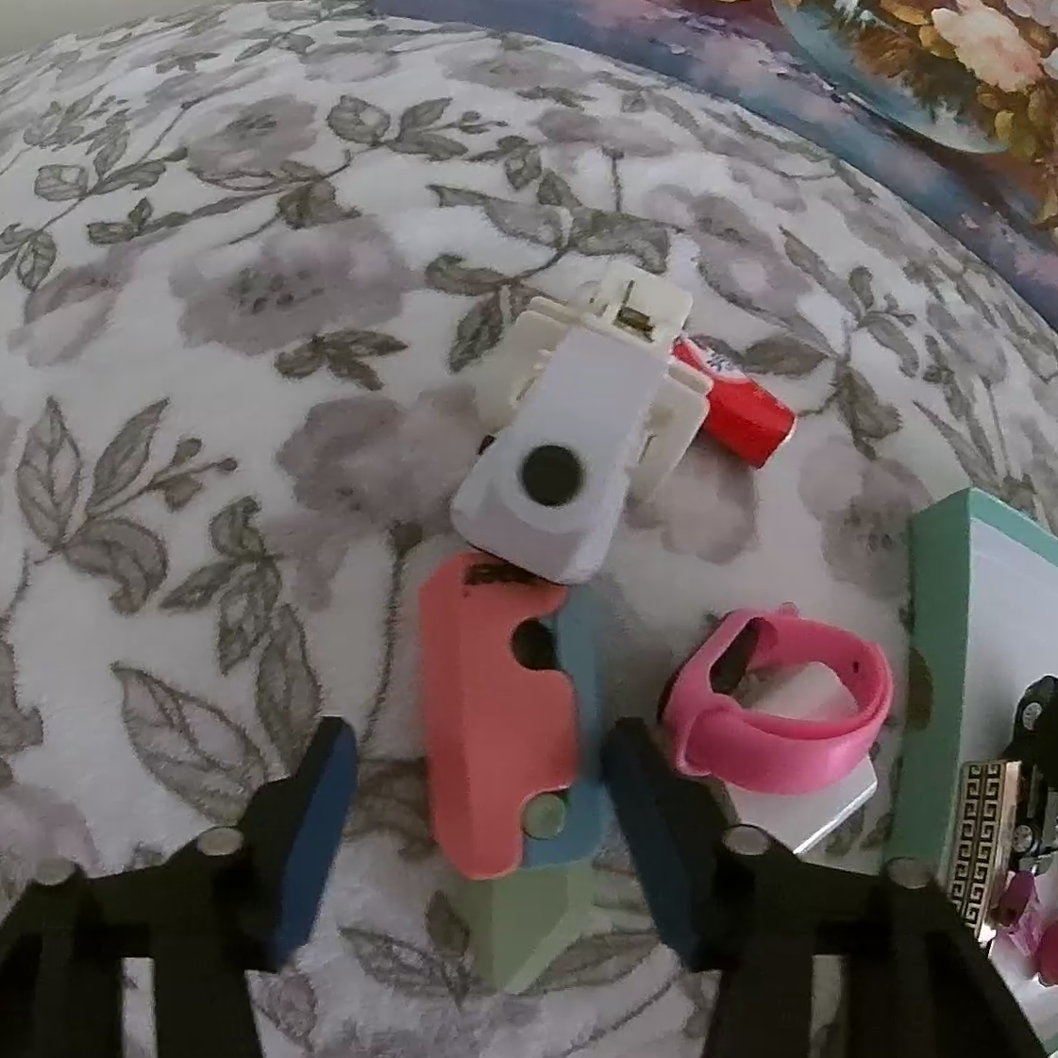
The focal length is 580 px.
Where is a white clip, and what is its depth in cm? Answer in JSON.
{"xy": [553, 461], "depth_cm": 10.6}
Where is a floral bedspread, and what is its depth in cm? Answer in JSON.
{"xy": [52, 407], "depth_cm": 14.5}
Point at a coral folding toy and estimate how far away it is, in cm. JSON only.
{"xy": [494, 737], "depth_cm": 11.7}
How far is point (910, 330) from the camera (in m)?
0.194
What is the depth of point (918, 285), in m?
0.207
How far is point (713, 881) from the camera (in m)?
0.070
